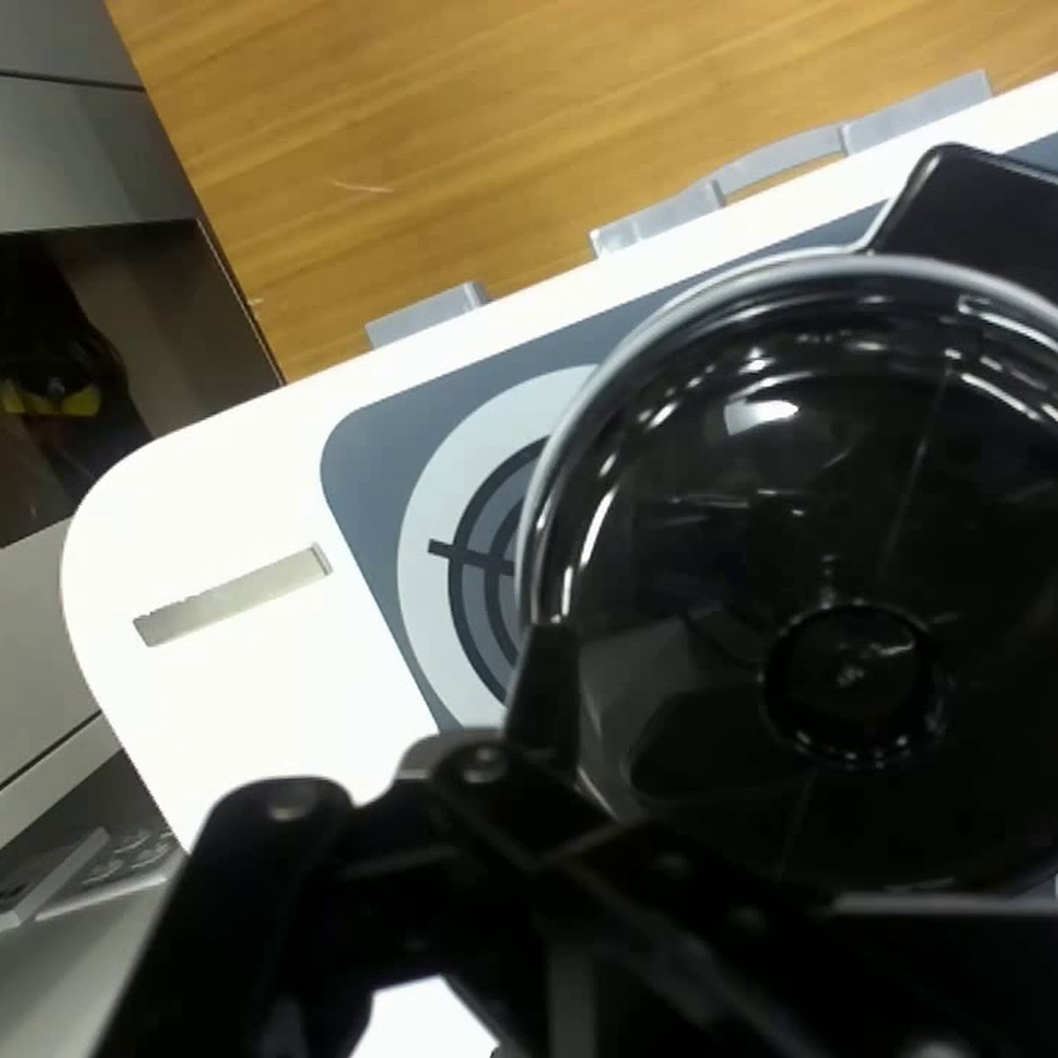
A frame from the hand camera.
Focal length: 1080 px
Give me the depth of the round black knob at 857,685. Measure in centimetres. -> Roughly 17 cm from the viewpoint.
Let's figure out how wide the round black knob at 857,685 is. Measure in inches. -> I'd put it at 1 in.
